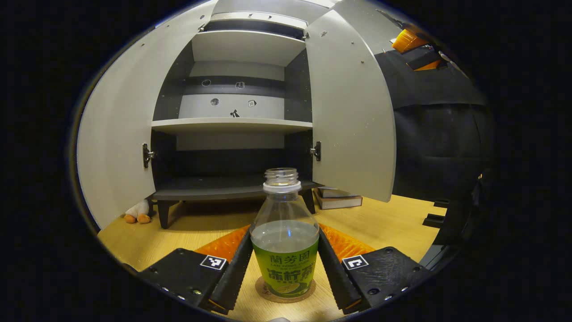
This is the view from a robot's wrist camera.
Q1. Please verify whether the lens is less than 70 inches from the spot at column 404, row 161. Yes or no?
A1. Yes

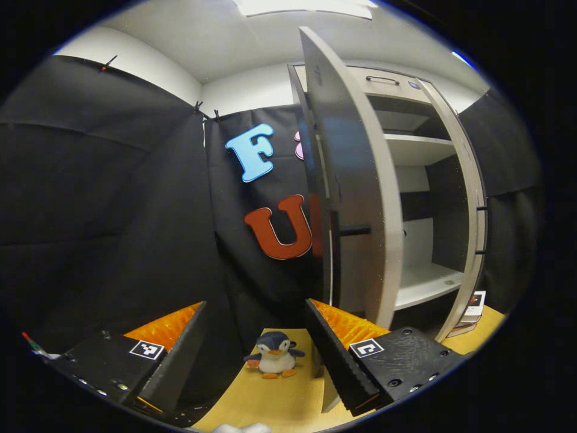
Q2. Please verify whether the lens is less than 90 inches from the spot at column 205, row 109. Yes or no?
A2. Yes

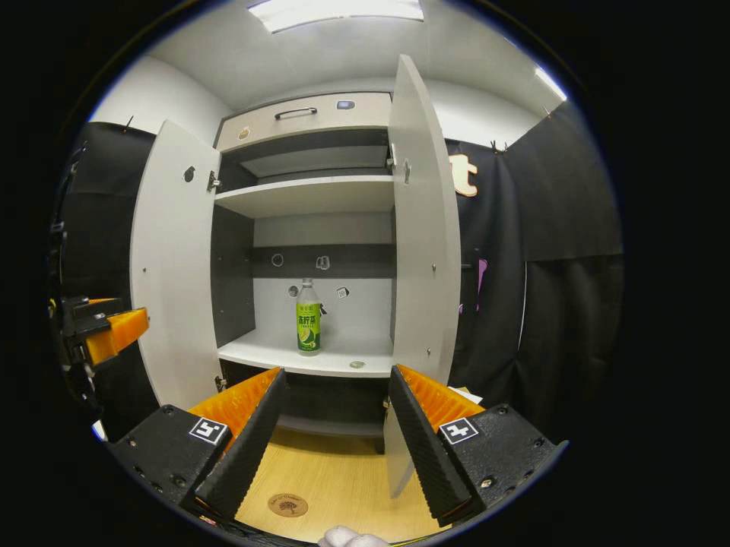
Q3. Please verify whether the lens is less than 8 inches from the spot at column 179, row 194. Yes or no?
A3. No

